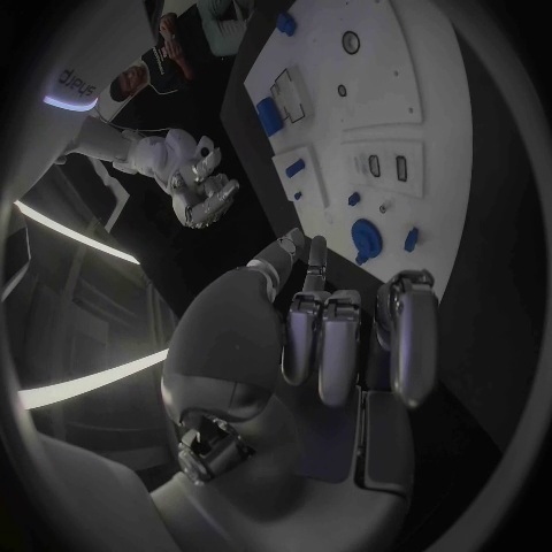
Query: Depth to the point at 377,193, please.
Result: Roughly 17.5 cm.
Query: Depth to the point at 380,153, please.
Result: Roughly 13.2 cm.
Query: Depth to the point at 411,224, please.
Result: Roughly 15.0 cm.
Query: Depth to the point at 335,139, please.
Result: Roughly 18.1 cm.
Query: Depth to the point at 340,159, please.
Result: Roughly 18.5 cm.
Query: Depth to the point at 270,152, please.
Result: Roughly 35.7 cm.
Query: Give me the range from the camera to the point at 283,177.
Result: Roughly 35.1 cm.
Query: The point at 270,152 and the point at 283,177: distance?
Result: Roughly 7.4 cm.
